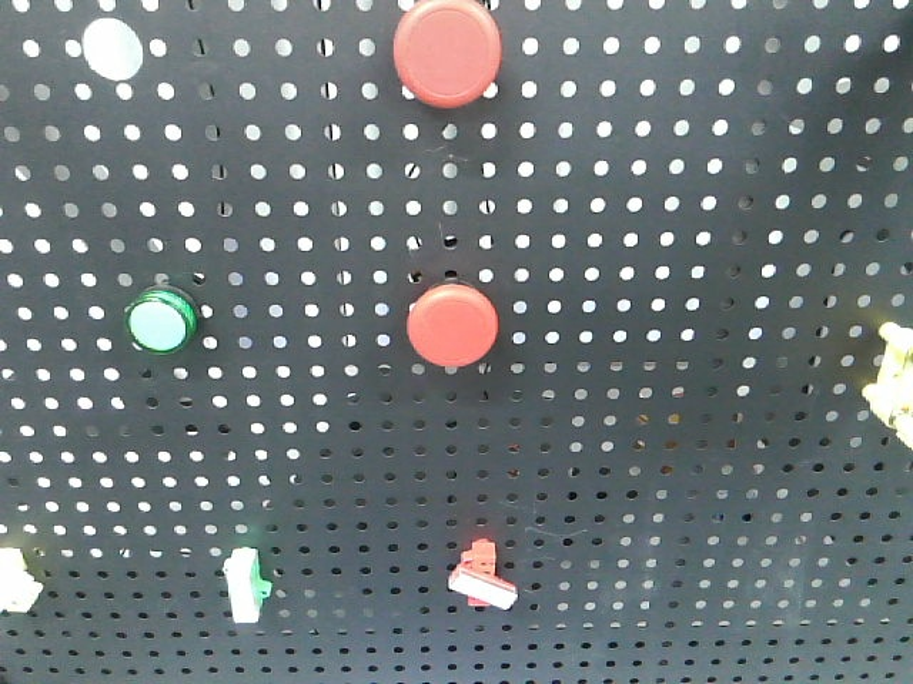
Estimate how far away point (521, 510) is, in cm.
37.2
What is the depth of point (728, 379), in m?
0.342
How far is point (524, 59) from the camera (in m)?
0.276
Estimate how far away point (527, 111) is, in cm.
28.3
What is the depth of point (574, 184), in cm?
29.6
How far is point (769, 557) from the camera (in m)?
0.392
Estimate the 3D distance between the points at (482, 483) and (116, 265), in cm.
20.3
